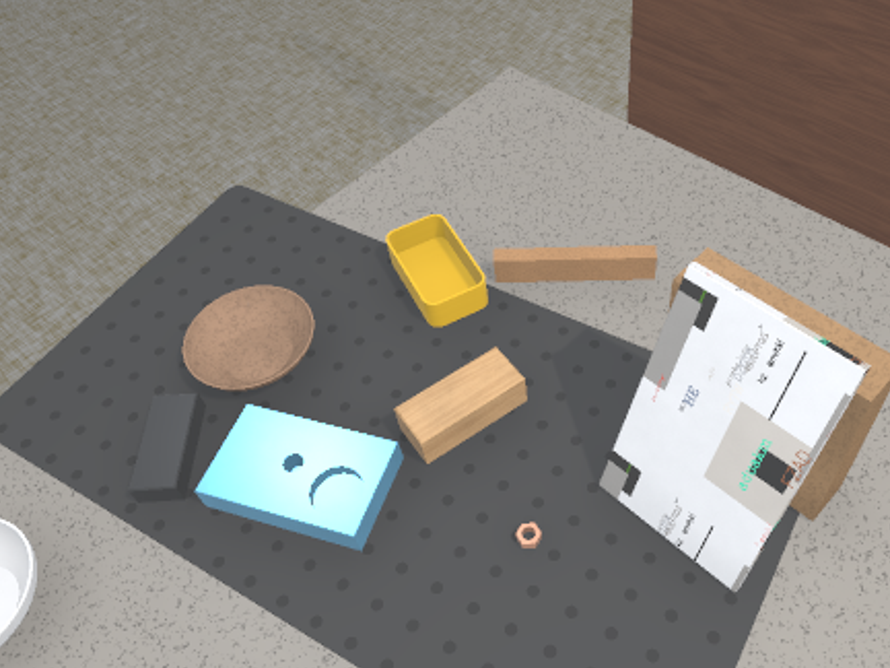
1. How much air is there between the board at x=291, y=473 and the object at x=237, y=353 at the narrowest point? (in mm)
about 10 mm
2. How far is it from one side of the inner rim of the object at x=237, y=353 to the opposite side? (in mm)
about 85 mm
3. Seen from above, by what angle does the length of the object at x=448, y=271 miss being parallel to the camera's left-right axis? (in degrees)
about 65°
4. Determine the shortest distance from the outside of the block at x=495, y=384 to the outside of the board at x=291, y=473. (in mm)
about 9 mm
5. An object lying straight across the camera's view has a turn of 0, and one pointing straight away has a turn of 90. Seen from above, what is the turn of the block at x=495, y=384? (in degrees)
about 33°
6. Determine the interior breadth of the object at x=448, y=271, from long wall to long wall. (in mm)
about 43 mm
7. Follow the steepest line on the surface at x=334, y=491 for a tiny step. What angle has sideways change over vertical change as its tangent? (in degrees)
about 89°
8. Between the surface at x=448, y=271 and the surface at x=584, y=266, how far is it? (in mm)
about 101 mm
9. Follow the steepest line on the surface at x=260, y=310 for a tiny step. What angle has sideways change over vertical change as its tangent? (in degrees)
about 49°
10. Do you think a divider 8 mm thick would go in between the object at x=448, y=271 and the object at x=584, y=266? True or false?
true
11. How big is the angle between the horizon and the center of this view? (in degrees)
about 51°
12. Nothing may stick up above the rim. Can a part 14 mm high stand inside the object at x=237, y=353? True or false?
true
